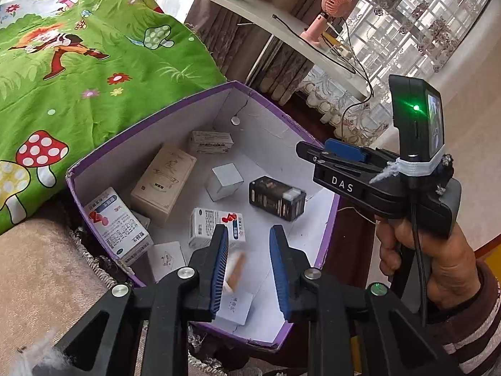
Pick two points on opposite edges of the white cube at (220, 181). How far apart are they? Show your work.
Real size ≈ 5.6 cm
Endpoints: (205, 189), (239, 173)
Apparent size = √((239 - 205)² + (189 - 173)²) = 38 px
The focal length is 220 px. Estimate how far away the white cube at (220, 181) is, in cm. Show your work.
Depth = focal length · real size / apparent size = 220 · 5.6 / 38 = 32.4 cm
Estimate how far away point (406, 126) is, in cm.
12.2
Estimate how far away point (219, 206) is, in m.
0.333
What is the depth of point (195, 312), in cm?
6.4
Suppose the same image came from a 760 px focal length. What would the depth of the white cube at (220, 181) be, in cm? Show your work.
Depth = focal length · real size / apparent size = 760 · 5.6 / 38 = 112.0 cm
